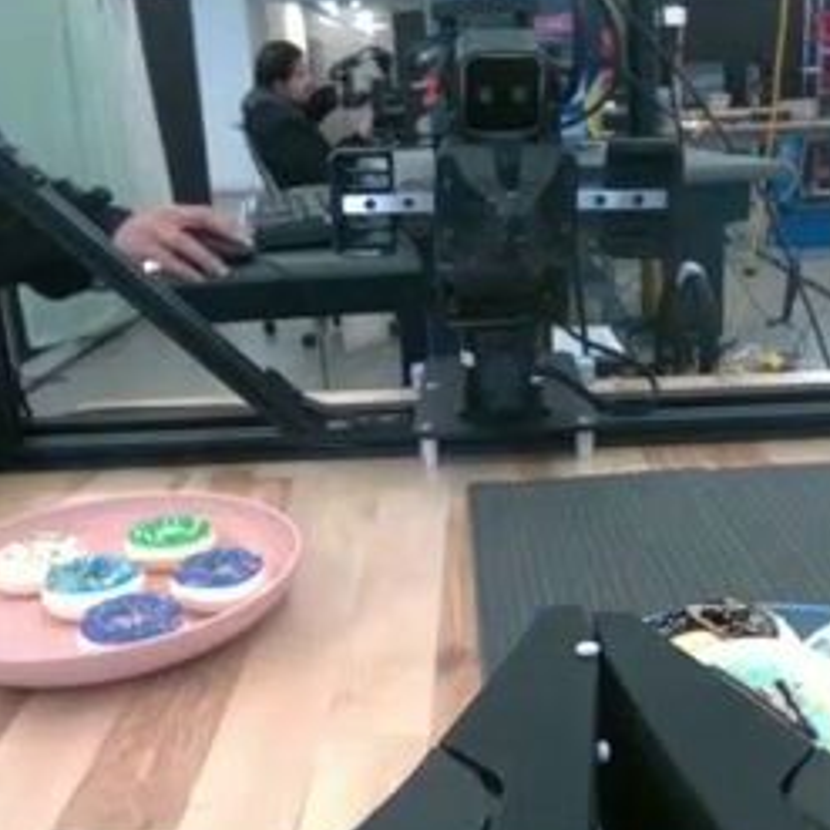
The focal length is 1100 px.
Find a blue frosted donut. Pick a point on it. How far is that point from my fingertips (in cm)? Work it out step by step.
Where the fingertips would meet: pixel (590, 651), depth ≈ 10.9 cm
Blue frosted donut: pixel (132, 619), depth ≈ 50.5 cm
Ahead = object depth - fingertip depth = 50.5 - 10.9 = 39.6 cm
Right of the fingertips ≈ -17.3 cm
Down from the fingertips ≈ 5.3 cm
Straight-line distance = √(ahead² + right² + down²) = √(39.6² + (-17.3)² + 5.3²) = 43.5 cm
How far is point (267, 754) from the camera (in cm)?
42.9
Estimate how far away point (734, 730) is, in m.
0.08
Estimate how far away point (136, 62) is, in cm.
365.0
